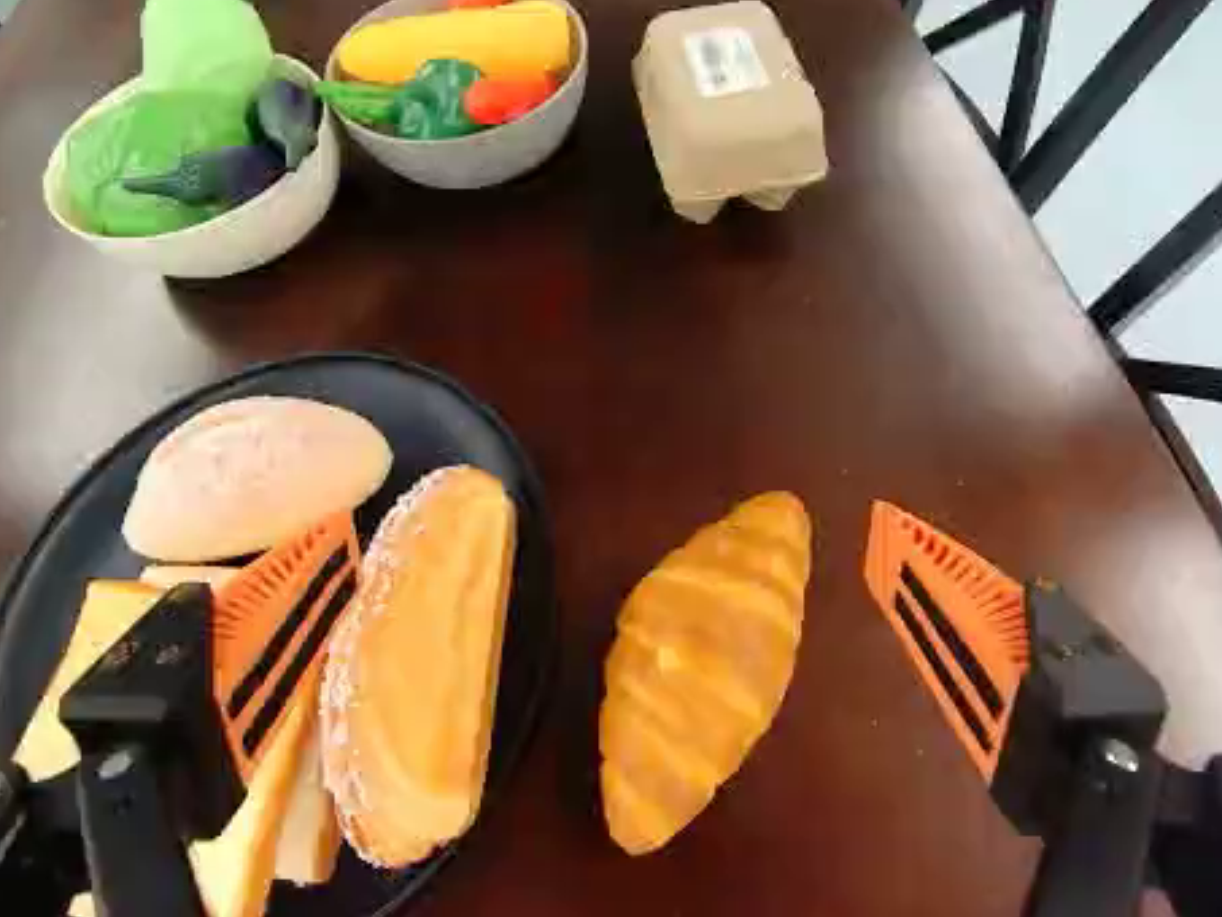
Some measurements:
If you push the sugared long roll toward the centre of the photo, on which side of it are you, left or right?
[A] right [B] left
[B] left
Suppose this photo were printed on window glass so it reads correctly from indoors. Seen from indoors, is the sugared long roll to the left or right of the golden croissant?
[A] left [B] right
[A] left
